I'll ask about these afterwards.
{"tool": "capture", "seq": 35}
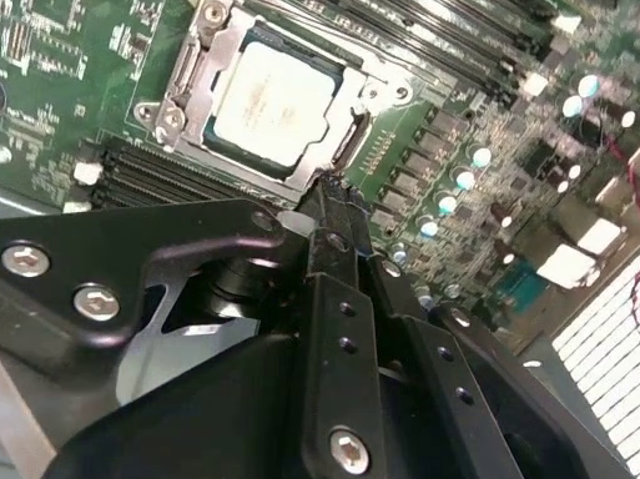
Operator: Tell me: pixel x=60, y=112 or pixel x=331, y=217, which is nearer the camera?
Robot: It's pixel x=331, y=217.
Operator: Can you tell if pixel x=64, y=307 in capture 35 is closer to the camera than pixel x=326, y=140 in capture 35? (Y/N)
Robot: Y
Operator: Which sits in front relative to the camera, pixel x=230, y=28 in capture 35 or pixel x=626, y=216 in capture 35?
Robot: Pixel x=230, y=28 in capture 35 is the nearer one.
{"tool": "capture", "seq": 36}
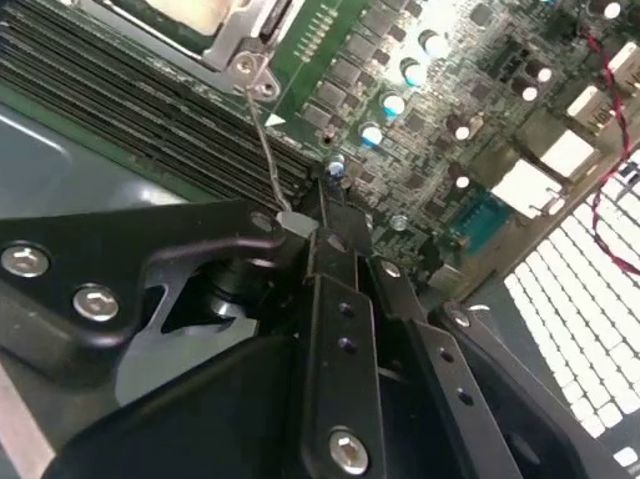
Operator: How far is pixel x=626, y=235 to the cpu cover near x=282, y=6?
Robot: About 5.5 inches, straight-line.
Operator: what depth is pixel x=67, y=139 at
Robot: Looks like 8.1 inches.
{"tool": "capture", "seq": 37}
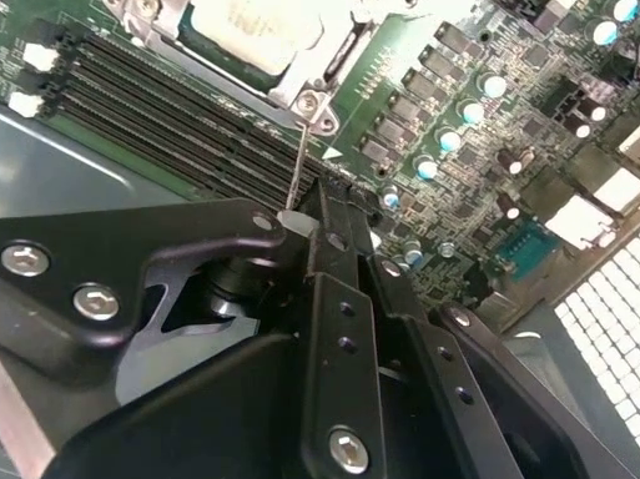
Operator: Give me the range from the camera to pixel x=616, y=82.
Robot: Roughly 7.3 inches.
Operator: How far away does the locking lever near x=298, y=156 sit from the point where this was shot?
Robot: About 8.2 inches from the camera.
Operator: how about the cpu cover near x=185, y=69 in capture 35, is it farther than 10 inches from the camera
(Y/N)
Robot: N
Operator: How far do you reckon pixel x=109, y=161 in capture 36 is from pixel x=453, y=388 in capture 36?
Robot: Estimated: 7.1 inches.
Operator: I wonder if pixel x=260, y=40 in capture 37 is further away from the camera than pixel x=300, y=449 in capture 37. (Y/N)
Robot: Y
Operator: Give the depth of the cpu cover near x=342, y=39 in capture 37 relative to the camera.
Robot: The depth is 7.2 inches.
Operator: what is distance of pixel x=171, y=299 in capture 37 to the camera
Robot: 3.7 inches or so.
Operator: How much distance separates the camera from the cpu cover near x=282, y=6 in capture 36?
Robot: About 7.0 inches.
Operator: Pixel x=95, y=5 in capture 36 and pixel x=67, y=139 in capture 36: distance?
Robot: It comes to 2.3 inches.
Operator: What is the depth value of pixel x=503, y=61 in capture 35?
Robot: Depth: 7.9 inches.
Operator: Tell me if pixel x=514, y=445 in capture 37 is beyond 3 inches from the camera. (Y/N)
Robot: Y
